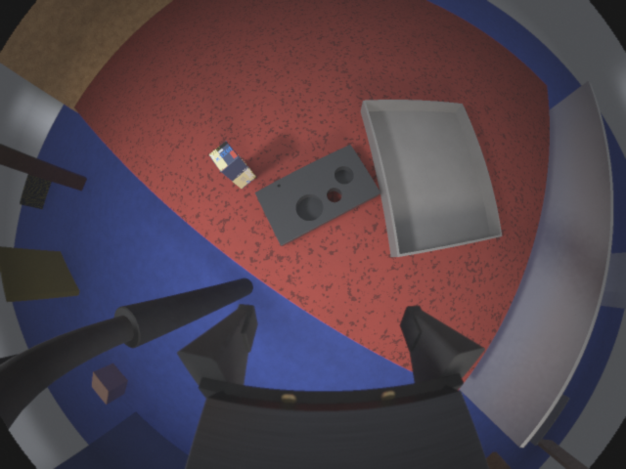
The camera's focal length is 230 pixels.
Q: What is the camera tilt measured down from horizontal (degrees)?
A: 84
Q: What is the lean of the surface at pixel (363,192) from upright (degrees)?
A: 90
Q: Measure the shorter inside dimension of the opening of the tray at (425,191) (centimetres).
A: 20
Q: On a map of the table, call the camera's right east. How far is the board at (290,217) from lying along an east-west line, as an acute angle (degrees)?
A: 28
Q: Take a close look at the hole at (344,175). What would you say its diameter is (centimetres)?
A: 3
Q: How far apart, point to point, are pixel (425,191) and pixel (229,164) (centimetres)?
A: 30
